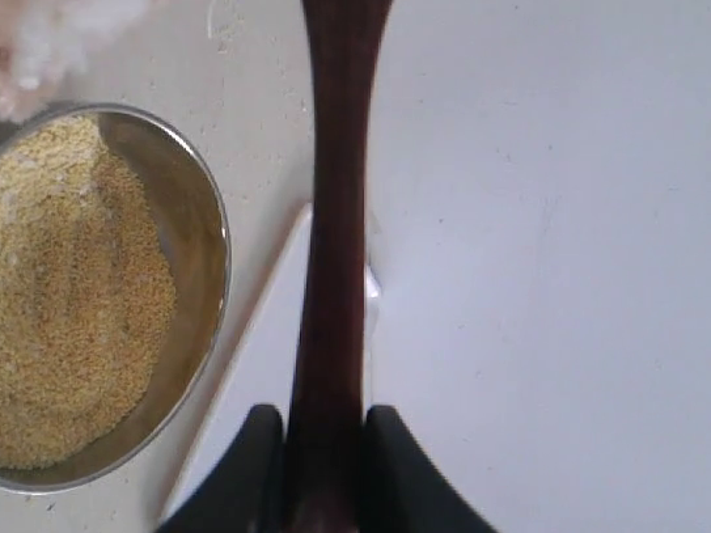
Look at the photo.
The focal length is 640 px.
Q1. Left or right of the claw is the white tray at column 538, row 256?
A1. Right.

Q2. Of the yellow millet at column 46, row 294 and the dark reddish-brown wooden spoon at column 335, row 241, which do my fingertips lie closer to?
A2. Go with the dark reddish-brown wooden spoon.

Q3. depth of the steel bowl at column 203, row 241
A3. 28.2 cm, roughly.

Q4. how much further forward from the fingertips to the white tray at column 538, row 256
A4. Looks like 36.7 cm.

Q5. Is the steel bowl at column 203, row 241 left or right of the robot hand?
A5. Hmm, left.

